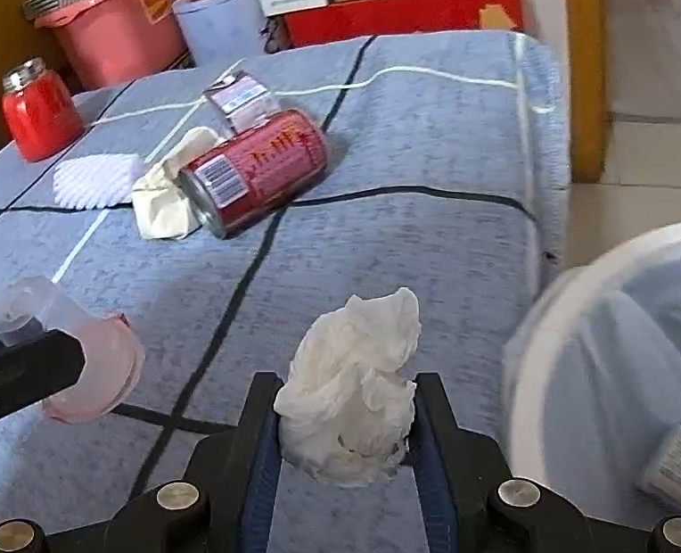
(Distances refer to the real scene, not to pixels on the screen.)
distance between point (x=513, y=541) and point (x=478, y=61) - 44.8 cm
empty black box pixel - not visible
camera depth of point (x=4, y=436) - 24.9 cm
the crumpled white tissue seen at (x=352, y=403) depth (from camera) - 10.6 cm
